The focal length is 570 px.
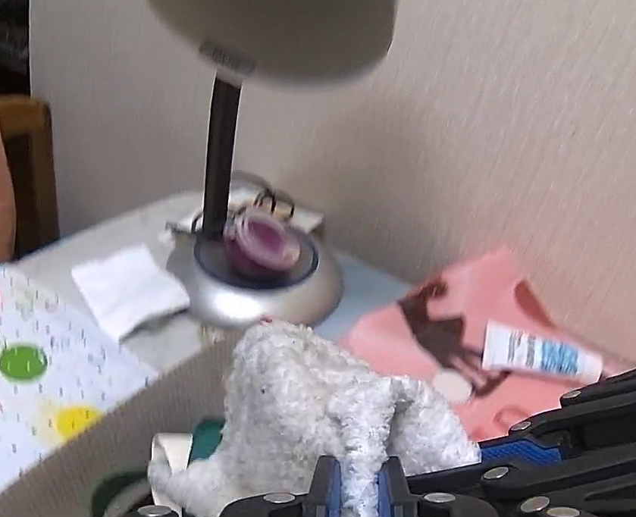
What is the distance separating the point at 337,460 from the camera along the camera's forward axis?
5.19 inches

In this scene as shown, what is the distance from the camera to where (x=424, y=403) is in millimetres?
150

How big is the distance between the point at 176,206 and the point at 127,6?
0.317 m

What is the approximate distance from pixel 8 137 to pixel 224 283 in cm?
62.1

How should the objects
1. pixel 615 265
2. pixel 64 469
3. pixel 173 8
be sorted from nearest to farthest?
pixel 64 469, pixel 173 8, pixel 615 265

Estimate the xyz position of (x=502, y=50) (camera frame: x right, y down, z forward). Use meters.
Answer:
(0.167, -0.198, 0.486)

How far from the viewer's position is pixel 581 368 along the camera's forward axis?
0.484 m

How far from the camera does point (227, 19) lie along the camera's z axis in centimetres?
30.2

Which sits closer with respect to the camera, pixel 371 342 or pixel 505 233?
pixel 371 342

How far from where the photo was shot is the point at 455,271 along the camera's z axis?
0.531 m

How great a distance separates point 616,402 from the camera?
148mm

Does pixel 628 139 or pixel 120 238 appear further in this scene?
pixel 120 238

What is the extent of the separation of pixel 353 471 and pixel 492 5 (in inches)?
18.56

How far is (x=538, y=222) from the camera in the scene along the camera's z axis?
1.763 feet

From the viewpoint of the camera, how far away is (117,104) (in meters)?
0.804

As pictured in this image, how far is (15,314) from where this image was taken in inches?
18.40

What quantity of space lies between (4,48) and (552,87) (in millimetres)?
3019

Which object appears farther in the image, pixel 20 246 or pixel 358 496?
pixel 20 246

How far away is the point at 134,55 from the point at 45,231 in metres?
0.435

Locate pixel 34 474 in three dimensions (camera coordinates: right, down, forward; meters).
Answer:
(-0.145, 0.103, 0.244)

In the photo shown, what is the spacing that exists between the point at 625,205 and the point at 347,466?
0.459 meters

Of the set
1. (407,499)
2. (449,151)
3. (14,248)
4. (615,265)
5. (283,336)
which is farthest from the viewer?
(14,248)

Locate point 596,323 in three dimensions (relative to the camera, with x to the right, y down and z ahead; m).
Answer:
(0.291, 0.062, 0.542)
